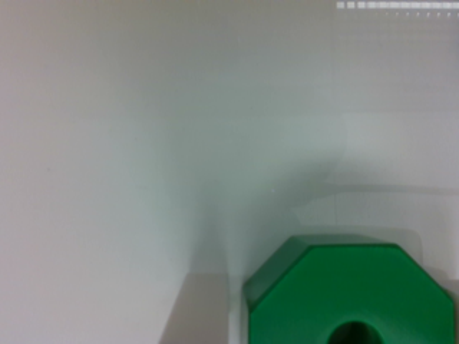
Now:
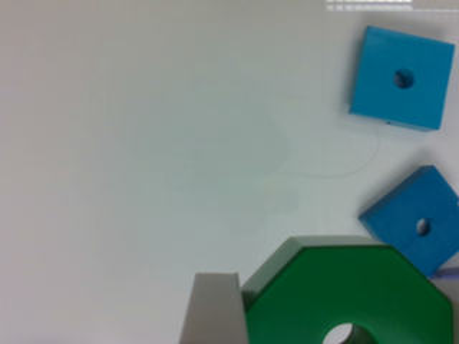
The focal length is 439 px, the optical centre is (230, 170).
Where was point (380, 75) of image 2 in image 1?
out of view
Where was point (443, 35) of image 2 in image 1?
out of view
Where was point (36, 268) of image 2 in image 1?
out of view
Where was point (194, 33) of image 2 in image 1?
out of view
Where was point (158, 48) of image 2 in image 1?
out of view
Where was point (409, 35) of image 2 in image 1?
out of view
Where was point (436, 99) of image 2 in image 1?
out of view
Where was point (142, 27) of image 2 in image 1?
out of view
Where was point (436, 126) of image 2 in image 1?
out of view
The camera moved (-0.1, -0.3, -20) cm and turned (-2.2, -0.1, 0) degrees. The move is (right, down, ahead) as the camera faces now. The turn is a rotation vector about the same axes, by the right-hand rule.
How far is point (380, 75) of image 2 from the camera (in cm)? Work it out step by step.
Match in image 1: out of view, so can't triangulate
Estimated depth: about 34.1 cm
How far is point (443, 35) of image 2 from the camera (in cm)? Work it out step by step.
Match in image 1: out of view, so can't triangulate
Estimated depth: about 35.8 cm
